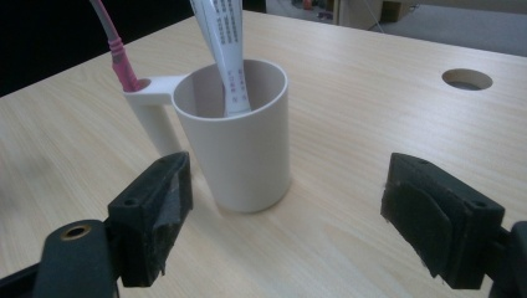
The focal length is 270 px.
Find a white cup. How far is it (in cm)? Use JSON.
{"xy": [239, 143], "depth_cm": 16.2}
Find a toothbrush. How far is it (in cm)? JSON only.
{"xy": [218, 13], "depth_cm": 16.2}
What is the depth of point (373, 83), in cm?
32.9
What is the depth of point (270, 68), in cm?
19.4
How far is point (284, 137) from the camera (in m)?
0.184
